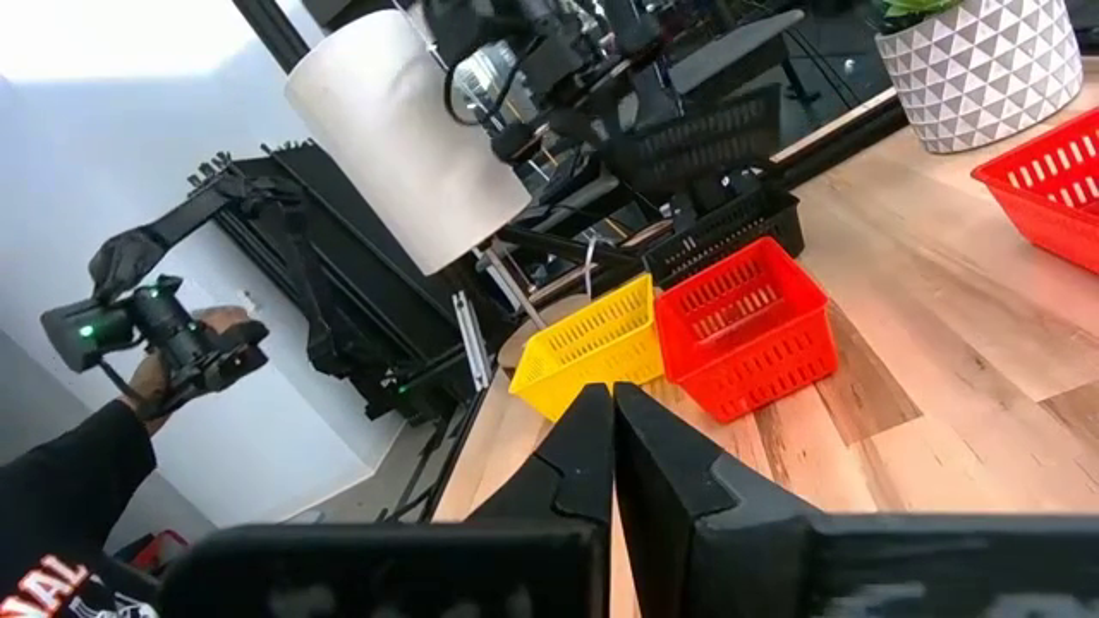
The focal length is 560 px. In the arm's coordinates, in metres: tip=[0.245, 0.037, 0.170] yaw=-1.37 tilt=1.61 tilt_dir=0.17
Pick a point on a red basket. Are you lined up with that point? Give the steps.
Red basket: at (742, 318)
Where the gripper would land if lowered vertically: below the image
Offset right in the image: about 0.070 m
Offset up in the image: about 0.368 m
Image right, in the arm's axes = (cos(yaw), sin(yaw)) = (cos(-1.37), sin(-1.37)) = (0.199, -0.980)
Image up, in the arm's axes = (-sin(yaw), cos(yaw)) = (0.980, 0.199)
Move = offset right * image right + offset up * image up = 0.070 * (0.199, -0.980) + 0.368 * (0.980, 0.199) = (0.375, 0.005) m
Goal = tip + move = (0.245, 0.037) + (0.375, 0.005) = (0.620, 0.042) m
Distance to move = sqrt(0.375^2 + 0.005^2) = 0.375 m
Lined up (within 0.02 m)? 0.375 >= 0.02, so no
